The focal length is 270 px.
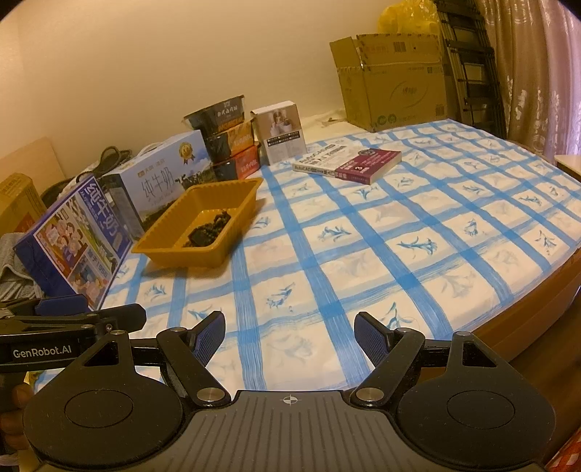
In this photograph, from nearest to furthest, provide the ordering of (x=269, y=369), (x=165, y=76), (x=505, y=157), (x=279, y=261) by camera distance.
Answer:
(x=269, y=369) → (x=279, y=261) → (x=505, y=157) → (x=165, y=76)

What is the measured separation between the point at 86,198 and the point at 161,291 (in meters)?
0.311

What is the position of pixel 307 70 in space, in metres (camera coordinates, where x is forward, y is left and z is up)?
(1.208, -0.090, 0.959)

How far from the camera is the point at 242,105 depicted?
74.4 centimetres

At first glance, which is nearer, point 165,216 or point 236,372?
point 236,372

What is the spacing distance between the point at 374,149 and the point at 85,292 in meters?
0.834

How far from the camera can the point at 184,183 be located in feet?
2.187

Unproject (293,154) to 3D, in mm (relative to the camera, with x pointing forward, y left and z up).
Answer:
(861, -11, 319)

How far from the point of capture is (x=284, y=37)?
3.557 feet

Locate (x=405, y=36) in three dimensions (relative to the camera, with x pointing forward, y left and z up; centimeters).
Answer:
(72.7, -44.2, 82.4)

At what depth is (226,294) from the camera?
0.419m

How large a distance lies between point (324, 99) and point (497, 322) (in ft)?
4.585

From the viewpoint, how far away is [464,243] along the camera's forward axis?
38.0 cm

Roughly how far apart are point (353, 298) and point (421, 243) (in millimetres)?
160

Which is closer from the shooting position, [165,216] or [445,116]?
[165,216]

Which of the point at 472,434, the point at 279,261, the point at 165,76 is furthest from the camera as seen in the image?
the point at 165,76

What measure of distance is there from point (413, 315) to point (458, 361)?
267 millimetres

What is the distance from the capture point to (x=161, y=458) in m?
0.035

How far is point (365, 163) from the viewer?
66.0cm

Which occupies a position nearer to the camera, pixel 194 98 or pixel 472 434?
pixel 472 434

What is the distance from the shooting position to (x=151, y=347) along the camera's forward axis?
8.1 cm

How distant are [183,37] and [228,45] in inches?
9.66

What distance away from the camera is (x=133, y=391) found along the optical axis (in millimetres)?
52
